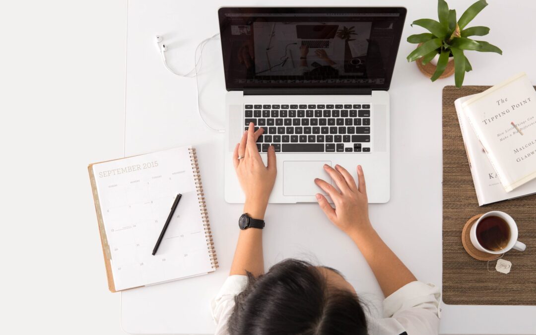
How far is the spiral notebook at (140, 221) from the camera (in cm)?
79.6
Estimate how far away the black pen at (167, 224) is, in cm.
78.8
